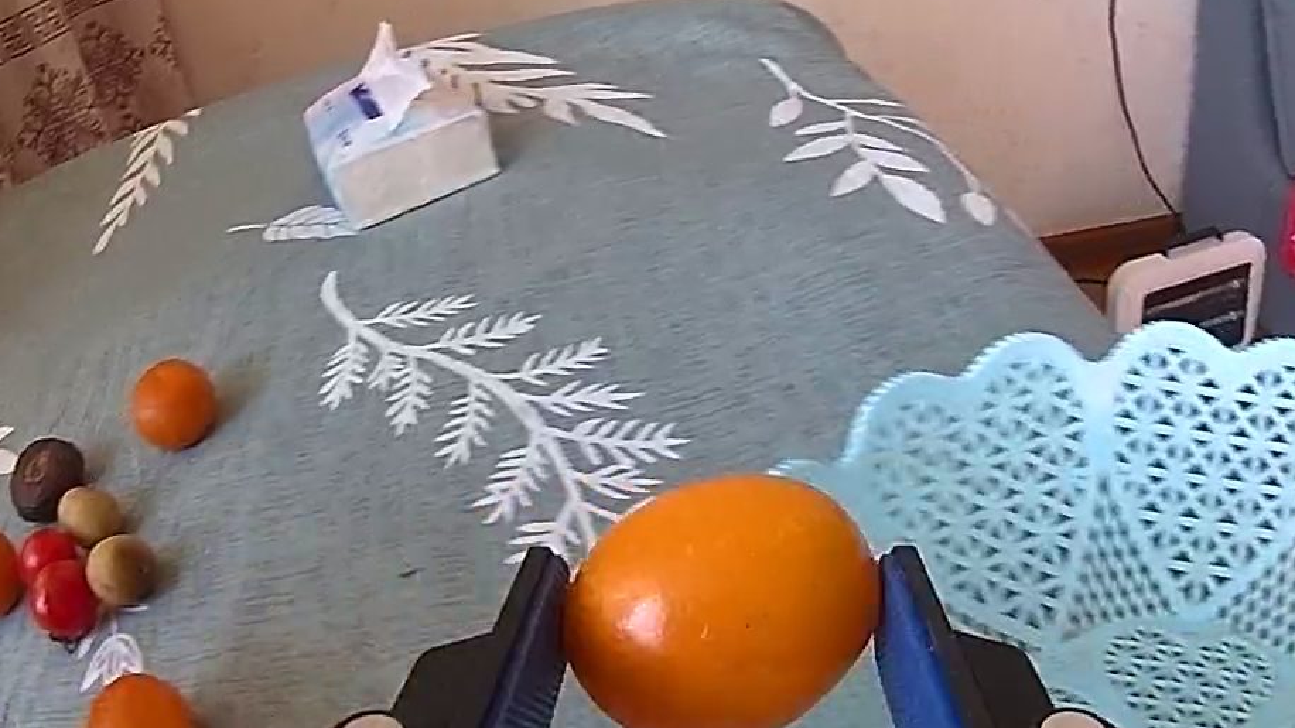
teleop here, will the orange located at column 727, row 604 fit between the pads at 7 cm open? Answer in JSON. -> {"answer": true}
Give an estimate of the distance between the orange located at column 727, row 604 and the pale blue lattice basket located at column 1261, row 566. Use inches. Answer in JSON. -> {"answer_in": 6.9}
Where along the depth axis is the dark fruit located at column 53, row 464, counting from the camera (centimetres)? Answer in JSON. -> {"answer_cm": 29.7}
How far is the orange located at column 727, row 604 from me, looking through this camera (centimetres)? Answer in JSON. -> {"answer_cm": 10.1}
